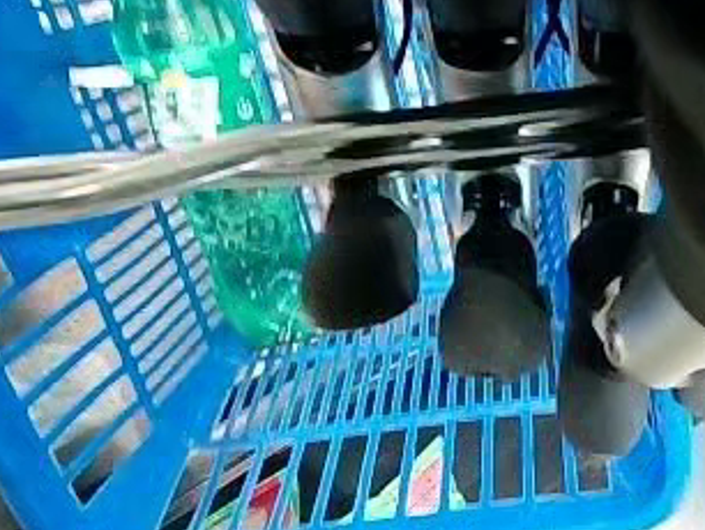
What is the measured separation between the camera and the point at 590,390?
0.117 metres

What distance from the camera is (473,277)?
12.4cm

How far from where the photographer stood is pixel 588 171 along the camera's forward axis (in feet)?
0.429

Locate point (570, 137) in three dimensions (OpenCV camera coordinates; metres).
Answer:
(0.034, -0.020, 0.114)

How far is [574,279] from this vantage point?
12.1cm

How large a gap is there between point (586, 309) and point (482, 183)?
0.111 ft

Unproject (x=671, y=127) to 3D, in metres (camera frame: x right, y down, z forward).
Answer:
(0.032, -0.014, 0.071)

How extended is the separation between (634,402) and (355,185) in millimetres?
59

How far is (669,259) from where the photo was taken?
84 mm

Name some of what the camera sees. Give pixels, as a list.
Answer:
- green bottle (194, 70)

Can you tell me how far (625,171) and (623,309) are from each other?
0.035 metres

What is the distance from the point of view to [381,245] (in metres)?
0.122

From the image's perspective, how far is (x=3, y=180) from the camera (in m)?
0.120

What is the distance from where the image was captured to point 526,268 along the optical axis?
0.127 meters

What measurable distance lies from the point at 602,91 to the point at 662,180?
3.8 centimetres
